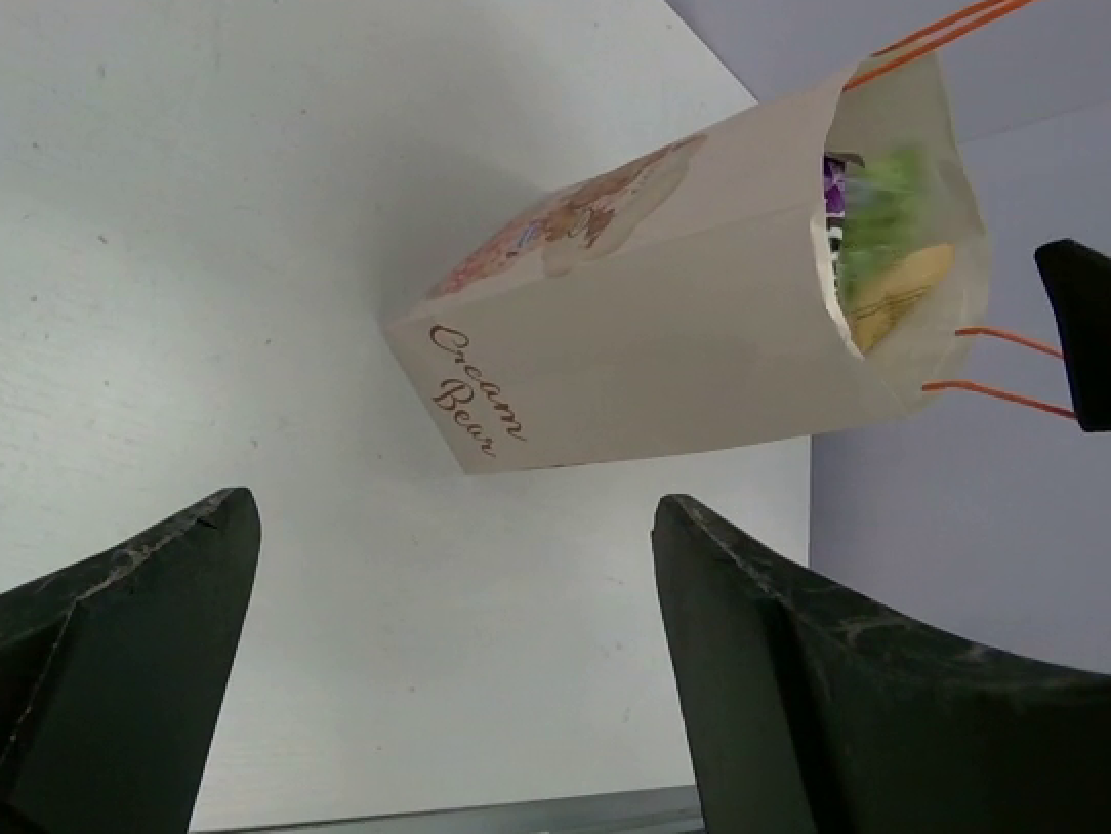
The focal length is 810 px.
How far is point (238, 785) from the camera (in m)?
0.394
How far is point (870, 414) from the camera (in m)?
0.332
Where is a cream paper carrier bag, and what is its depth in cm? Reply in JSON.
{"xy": [652, 314], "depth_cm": 36.0}
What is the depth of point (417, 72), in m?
0.521
